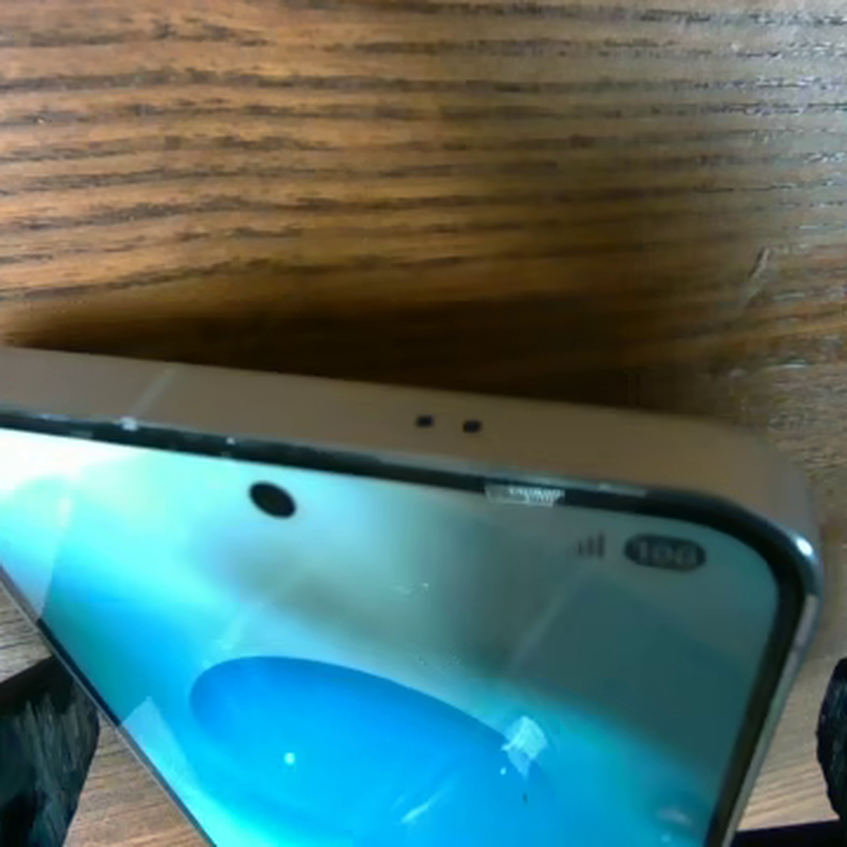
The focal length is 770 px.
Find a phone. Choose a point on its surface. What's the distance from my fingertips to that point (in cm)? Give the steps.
Where the fingertips would meet: at (459, 696), depth ≈ 9.5 cm
Phone: at (422, 612), depth ≈ 6.6 cm
Forward = object depth - fingertip depth = 6.6 - 9.5 = -2.9 cm
Right of the fingertips ≈ -0.3 cm
Down from the fingertips ≈ -1.8 cm
Straight-line distance = sqrt(forward^2 + right^2 + down^2) = sqrt((-2.9)^2 + (-0.3)^2 + (-1.8)^2) = 3.4 cm
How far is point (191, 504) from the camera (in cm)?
6.3
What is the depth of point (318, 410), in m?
0.061
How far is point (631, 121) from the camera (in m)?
0.076
